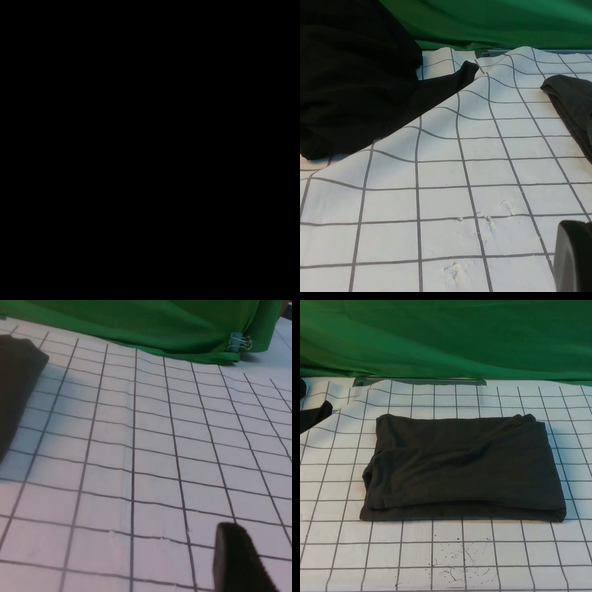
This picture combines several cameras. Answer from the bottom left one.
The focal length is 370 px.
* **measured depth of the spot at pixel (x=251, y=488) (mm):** 372
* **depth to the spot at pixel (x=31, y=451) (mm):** 346
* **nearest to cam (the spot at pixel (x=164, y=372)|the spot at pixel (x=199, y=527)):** spot at pixel (x=199, y=527)
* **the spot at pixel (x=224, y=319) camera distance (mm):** 612
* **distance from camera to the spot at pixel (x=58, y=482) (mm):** 321
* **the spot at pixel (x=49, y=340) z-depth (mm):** 553
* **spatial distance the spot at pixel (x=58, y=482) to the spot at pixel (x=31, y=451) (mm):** 49
